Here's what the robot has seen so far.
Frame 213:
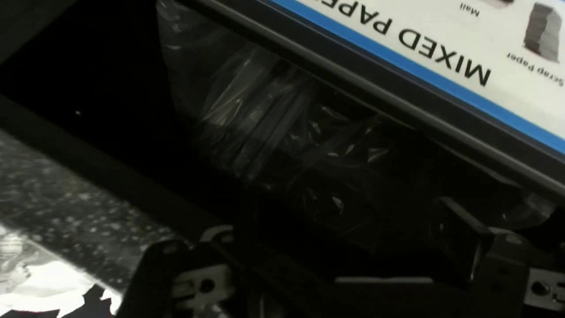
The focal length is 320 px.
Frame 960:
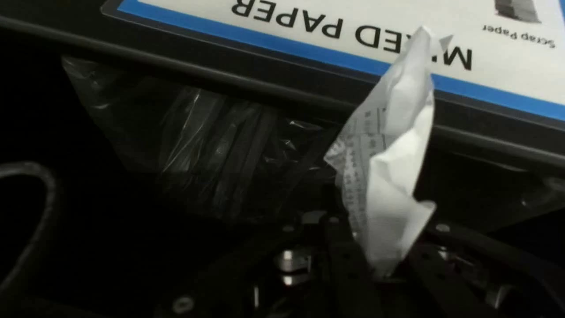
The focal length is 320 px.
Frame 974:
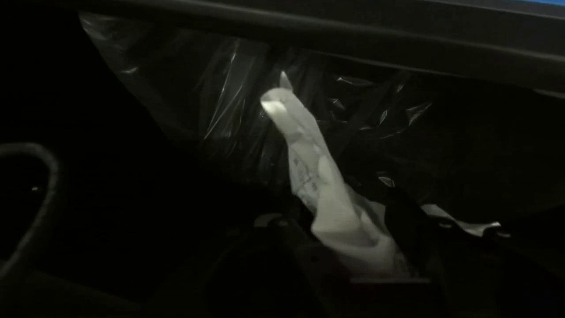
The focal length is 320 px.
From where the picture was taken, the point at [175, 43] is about 295 mm away.
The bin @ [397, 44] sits 131 mm from the camera.
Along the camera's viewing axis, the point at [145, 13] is 155 mm out.
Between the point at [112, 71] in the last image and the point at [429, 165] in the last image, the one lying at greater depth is the point at [429, 165] in the last image.
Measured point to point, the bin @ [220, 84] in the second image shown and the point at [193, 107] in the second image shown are 268 mm apart.
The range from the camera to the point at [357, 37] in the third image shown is 134 mm.
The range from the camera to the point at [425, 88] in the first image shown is 221 mm.
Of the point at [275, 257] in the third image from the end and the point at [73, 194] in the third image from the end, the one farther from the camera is the point at [73, 194] in the third image from the end.
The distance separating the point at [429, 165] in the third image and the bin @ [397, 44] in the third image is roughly 397 mm.
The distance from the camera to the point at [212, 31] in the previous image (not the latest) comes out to 185 mm.
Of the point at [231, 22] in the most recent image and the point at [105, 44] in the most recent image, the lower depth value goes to the point at [231, 22] in the most recent image.
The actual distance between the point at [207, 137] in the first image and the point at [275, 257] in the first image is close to 457 mm.
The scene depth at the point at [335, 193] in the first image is 585 mm.
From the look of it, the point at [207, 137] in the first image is 530 mm from the camera.
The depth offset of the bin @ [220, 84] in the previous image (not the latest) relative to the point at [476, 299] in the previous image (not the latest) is 103 mm.
